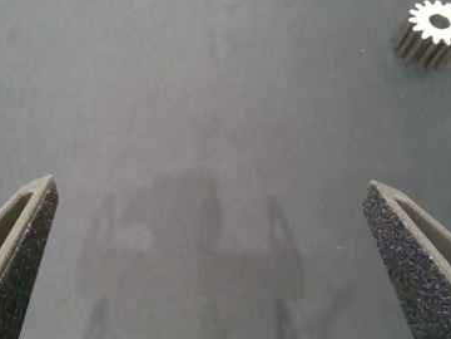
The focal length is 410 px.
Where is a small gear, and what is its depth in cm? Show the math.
Location: (434, 33)
Endpoints: (417, 63), (449, 4)
Size in pixels = √((449 - 417)² + (63 - 4)²) = 67 px
Real size ≈ 4.6 cm
Depth = focal length × real size / size in pixels = 410 × 4.6 / 67 = 28.1 cm
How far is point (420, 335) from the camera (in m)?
0.096
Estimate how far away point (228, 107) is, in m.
0.288
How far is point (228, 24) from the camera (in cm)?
32.0
